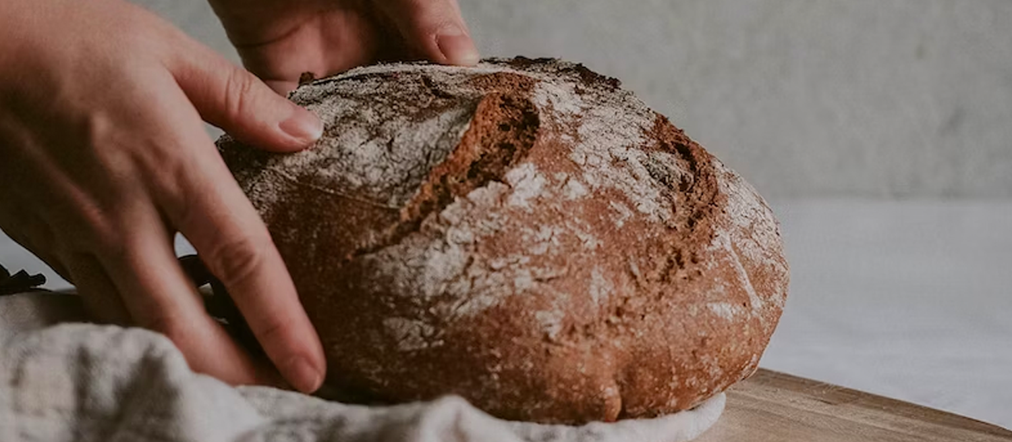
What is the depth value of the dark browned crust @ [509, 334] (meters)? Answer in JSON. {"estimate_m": 0.691}
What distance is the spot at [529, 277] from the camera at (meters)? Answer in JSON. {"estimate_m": 0.697}
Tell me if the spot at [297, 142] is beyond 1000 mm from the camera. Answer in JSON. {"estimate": false}
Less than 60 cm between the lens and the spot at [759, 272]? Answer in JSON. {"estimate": false}
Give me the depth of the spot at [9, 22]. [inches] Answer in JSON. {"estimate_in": 27.5}
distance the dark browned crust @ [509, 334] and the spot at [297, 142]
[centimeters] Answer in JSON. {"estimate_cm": 11.6}
